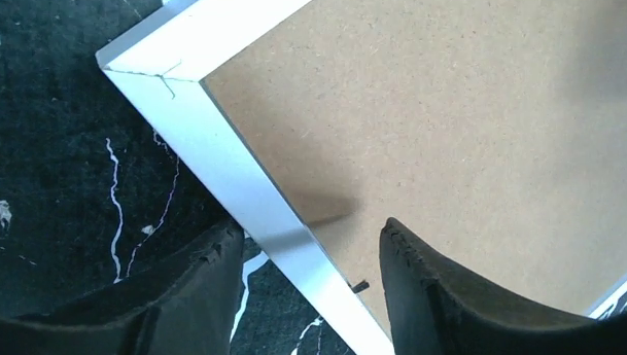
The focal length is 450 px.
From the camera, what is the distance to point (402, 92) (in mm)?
149

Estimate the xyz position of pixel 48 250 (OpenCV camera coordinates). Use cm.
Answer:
(-7.4, 2.0, 12.4)

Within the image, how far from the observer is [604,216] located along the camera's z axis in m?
0.269

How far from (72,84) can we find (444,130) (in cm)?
12.3

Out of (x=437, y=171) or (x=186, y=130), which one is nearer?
(x=186, y=130)

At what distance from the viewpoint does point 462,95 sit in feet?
0.534

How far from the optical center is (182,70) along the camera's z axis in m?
0.110

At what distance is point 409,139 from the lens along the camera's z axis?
6.32 inches

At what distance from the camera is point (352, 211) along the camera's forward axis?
0.165 m

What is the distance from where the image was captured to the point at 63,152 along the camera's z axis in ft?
0.374

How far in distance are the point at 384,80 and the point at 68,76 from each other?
90 millimetres

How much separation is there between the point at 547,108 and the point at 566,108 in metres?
0.015

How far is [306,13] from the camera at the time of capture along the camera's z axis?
12.0 centimetres

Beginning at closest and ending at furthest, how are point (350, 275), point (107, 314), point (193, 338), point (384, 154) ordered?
1. point (107, 314)
2. point (193, 338)
3. point (384, 154)
4. point (350, 275)

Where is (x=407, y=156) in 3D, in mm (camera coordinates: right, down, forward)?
(35, -8, 164)

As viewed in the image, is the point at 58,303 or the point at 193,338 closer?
the point at 193,338

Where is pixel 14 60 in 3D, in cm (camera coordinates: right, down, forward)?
(-6.8, -2.7, 10.0)

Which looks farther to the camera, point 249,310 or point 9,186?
point 249,310

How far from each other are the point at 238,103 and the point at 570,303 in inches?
11.54

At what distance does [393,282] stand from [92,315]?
0.076 metres

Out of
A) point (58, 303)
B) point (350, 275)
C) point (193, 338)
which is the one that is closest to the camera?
point (193, 338)

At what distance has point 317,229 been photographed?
0.161 m

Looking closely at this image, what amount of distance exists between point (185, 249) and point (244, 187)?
3.1 centimetres
